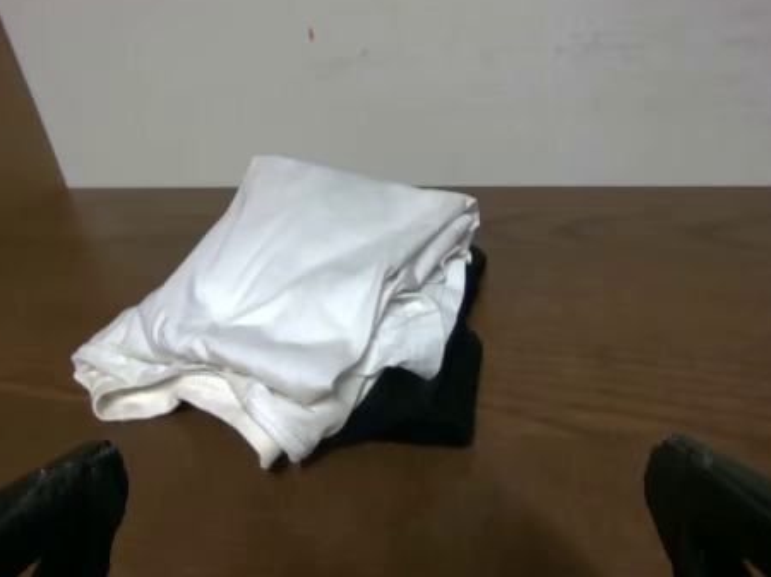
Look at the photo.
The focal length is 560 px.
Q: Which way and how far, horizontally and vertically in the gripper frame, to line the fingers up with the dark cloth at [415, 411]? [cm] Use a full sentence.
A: The alignment correction needed for the dark cloth at [415, 411] in the gripper's frame is 1.4 centimetres to the right and 12.6 centimetres down.
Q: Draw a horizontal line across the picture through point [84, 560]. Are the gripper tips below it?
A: No.
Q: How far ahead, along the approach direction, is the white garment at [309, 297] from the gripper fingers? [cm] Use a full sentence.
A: The axial distance from the jaws to the white garment at [309, 297] is 19.7 centimetres.
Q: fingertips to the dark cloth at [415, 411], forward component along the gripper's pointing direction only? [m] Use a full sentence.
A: Along the tool axis, the dark cloth at [415, 411] sits beyond the tool tip by 0.162 metres.
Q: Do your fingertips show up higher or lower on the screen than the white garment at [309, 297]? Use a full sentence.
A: The fingertips are lower in the frame.
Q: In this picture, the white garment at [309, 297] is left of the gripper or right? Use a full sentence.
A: Relative to the gripper, the white garment at [309, 297] is on the left.
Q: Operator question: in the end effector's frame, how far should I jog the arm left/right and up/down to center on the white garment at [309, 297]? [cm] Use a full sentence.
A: To line the gripper up with the white garment at [309, 297] in its own frame, it should move 4.4 centimetres to the left and 7.6 centimetres down.
